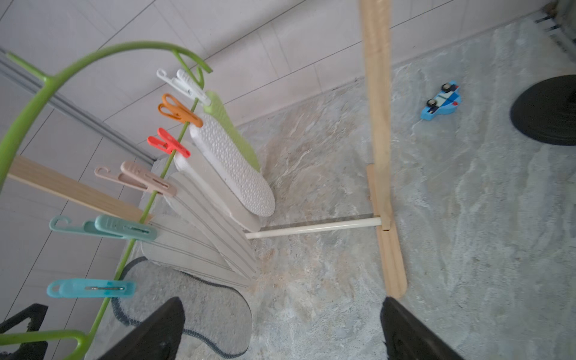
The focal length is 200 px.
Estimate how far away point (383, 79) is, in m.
0.127
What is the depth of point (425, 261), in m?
0.317
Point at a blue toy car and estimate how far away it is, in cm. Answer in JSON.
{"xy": [445, 104], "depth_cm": 38.2}
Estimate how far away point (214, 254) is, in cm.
32.0
